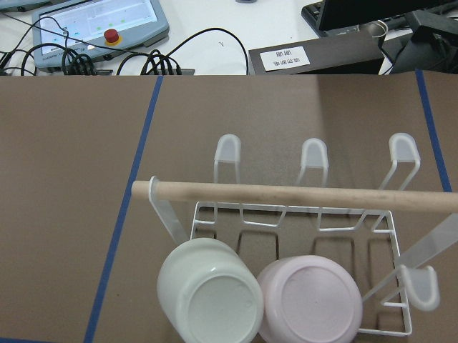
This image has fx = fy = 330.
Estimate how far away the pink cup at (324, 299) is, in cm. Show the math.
Actual size ≈ 6.0 cm
Edge pixels: (263, 299), (361, 299)
Size in the image = 361 − 263 = 98 px
Distance = focal length × actual size / size in the image = 330 × 6.0 / 98 = 20.2 cm
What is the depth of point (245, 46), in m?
0.720
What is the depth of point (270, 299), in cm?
20.3
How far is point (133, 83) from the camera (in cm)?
53.7
